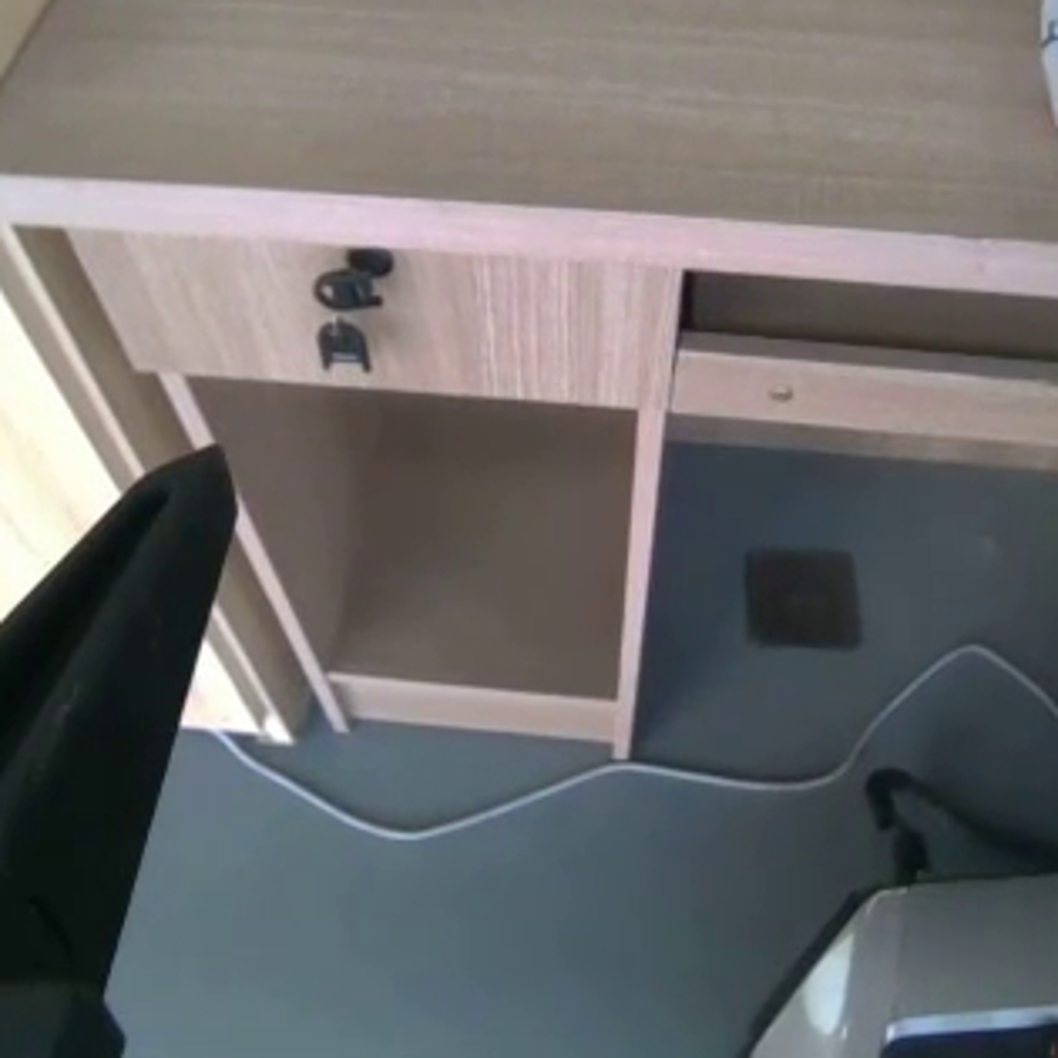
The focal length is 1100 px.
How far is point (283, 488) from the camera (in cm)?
77.5
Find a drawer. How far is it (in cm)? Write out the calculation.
Pixel: (492, 324)
Edge pixels: (104, 302), (671, 339)
Apparent span = √((671 - 104)² + (339 - 302)²) = 568 px
True span ≈ 27.1 cm
Depth = focal length × true span / apparent span = 1100 × 27.1 / 568 = 52.5 cm
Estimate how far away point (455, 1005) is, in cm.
89.0
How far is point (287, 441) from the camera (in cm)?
77.6
